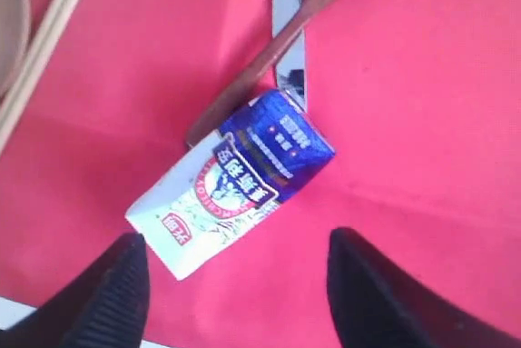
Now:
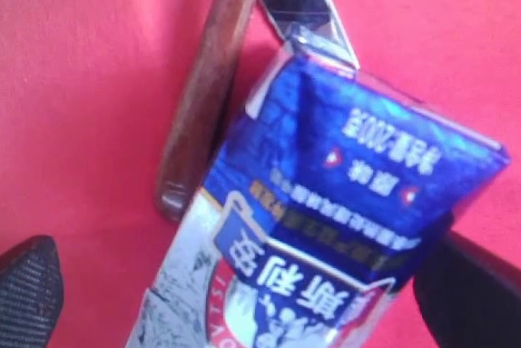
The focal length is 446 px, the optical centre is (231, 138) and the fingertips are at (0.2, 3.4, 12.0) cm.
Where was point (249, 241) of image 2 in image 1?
[228, 151]
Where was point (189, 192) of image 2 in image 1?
[208, 130]
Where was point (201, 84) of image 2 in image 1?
[234, 90]
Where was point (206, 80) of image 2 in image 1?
[237, 89]
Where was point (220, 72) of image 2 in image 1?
[245, 87]
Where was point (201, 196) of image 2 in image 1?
[214, 132]
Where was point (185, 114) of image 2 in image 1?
[220, 99]
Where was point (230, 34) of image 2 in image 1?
[255, 74]
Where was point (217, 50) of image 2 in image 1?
[247, 78]
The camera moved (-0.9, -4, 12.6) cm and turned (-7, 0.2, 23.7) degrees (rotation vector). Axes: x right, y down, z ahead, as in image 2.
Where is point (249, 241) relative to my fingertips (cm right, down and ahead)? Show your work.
Match in image 1: (228, 151)
Lens distortion: small
Without the rotation = (228, 151) rotated by (7, -0.2, -23.7) degrees = (221, 98)
Disparity in y = 98 - 241 = -143 px
Pixels from centre = 98 - 138 = -40 px
Depth = (focal length * move down - pixels from centre * move ahead) / disparity = (446 * (-4) - (-40) * 12.6) / (-143) = (-1784 - (-504)) / (-143) = -1280 / (-143) = 9.0 cm
Right of the camera = (x - centre x) * depth / focal length = (249 - 231) * 9.0 / 446 = 0.4 cm
Down from the camera = (y - centre y) * depth / focal length = (241 - 138) * 9.0 / 446 = 2.1 cm
From the fingertips = (right, down, depth) - fingertips = (0.4, 2.1, 9.0) - (0.2, 3.4, 12.0) = (0.2, -1.3, -3.0) cm
Between the fingers? no
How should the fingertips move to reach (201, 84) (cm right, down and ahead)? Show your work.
Match in image 1: (234, 90)
Lens distortion: small
Without the rotation = (234, 90) rotated by (7, -0.2, -23.7) degrees = (201, 39)
Disparity in y = 39 - 84 = -45 px
Pixels from centre = 39 - 138 = -99 px
Depth = (focal length * move down - pixels from centre * move ahead) / disparity = (446 * (-4) - (-99) * 12.6) / (-45) = (-1784 - (-1247.4)) / (-45) = -536.6 / (-45) = 11.9 cm
Right of the camera = (x - centre x) * depth / focal length = (201 - 231) * 11.9 / 446 = -0.8 cm
Down from the camera = (y - centre y) * depth / focal length = (84 - 138) * 11.9 / 446 = -1.4 cm
From the fingertips = (right, down, depth) - fingertips = (-0.8, -1.4, 11.9) - (0.2, 3.4, 12.0) = (-1.0, -4.8, -0.1) cm
Between the fingers? no
